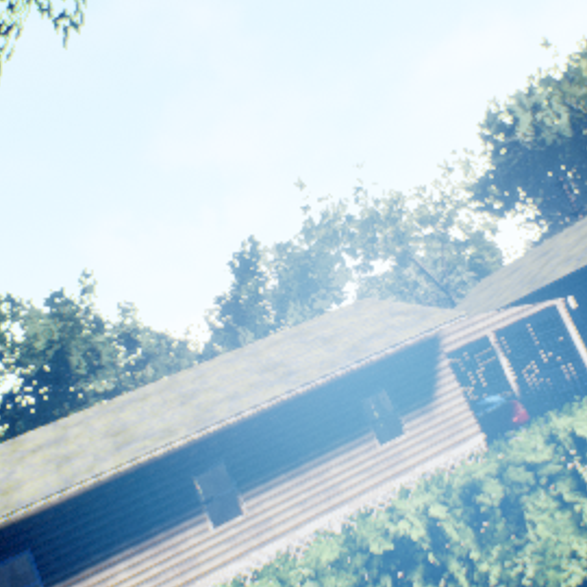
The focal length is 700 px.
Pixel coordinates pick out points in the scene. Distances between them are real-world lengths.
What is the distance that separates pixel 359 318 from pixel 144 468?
342 inches

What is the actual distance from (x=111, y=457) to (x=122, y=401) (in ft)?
17.6

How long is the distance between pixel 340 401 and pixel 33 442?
9234mm

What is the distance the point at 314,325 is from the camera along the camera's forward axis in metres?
24.6

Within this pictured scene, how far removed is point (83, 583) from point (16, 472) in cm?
358

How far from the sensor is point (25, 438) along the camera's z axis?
22185mm

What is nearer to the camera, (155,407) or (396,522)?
(396,522)

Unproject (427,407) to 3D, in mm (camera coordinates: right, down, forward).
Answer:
(3984, 3355, 20156)

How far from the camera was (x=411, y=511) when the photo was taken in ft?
28.8

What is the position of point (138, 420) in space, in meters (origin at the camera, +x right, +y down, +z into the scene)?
(-4.26, 3.58, 19.97)

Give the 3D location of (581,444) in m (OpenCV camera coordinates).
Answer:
(4.13, 2.16, 9.65)

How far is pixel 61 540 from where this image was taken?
57.0ft

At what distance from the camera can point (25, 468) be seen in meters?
19.0

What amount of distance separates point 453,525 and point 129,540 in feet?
36.1

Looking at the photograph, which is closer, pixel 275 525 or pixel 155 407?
pixel 275 525

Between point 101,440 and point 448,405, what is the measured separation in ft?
32.2

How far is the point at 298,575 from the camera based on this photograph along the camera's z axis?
8.22 metres

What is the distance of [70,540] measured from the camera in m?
17.4

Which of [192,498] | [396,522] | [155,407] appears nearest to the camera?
[396,522]

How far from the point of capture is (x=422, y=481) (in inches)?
372

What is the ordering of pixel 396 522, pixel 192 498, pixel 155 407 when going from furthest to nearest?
pixel 155 407, pixel 192 498, pixel 396 522

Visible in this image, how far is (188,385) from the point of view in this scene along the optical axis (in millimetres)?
21952
